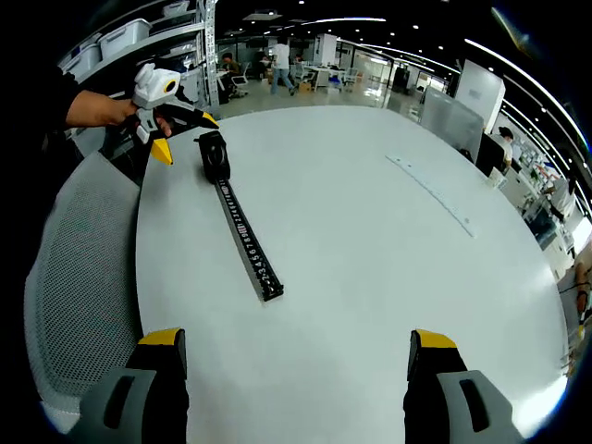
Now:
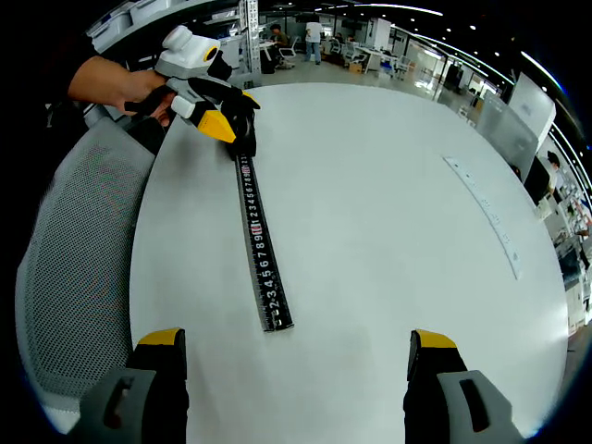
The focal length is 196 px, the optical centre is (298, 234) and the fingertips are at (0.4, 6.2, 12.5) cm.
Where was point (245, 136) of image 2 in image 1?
[221, 163]
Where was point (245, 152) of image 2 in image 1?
[222, 175]
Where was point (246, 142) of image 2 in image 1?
[222, 168]
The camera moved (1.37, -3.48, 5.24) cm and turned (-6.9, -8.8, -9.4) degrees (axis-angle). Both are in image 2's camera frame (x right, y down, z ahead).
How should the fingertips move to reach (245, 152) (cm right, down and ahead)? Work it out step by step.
In image 1: (222, 175)
Lens distortion: too large to triangulate
Depth by eye ≈ 26.3 cm
Right of the camera ≈ -7.7 cm
Down from the camera ≈ -12.2 cm
Offset = (right, down, depth) − fingertips = (-7.7, -12.2, 26.3) − (0.4, 6.2, 12.5) = (-8.1, -18.4, 13.8) cm
Between the fingers? no
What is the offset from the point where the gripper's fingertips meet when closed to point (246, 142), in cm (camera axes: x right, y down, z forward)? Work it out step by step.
In image 1: (222, 168)
Lens distortion: too large to triangulate
Depth by eye ≈ 25.6 cm
Right of the camera ≈ -7.5 cm
Down from the camera ≈ -13.4 cm
Offset = (right, down, depth) − fingertips = (-7.5, -13.4, 25.6) − (0.4, 6.2, 12.5) = (-7.9, -19.6, 13.1) cm
Between the fingers? no
